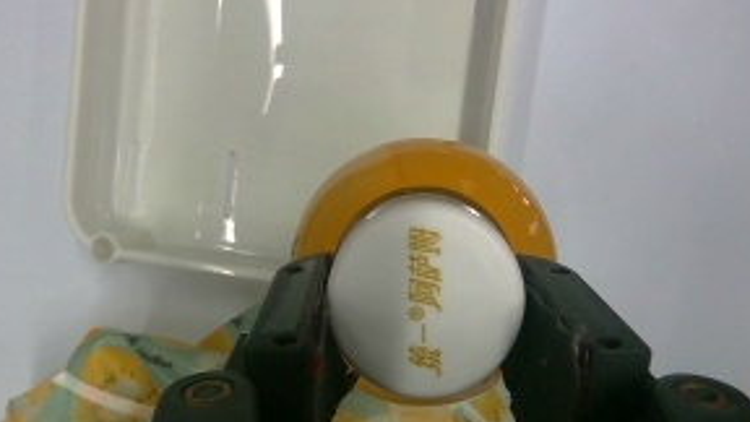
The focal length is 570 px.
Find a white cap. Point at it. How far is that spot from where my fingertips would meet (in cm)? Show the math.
Where the fingertips would meet: at (421, 316), depth ≈ 11.2 cm
White cap: at (425, 285), depth ≈ 9.0 cm
Forward = object depth − fingertip depth = 9.0 − 11.2 = -2.2 cm
Right of the fingertips ≈ -0.1 cm
Down from the fingertips ≈ -0.6 cm
Straight-line distance = √(forward² + right² + down²) = √((-2.2)² + (-0.1)² + (-0.6)²) = 2.3 cm
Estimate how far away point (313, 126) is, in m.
0.293
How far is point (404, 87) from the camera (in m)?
0.287
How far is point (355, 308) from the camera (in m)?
0.092
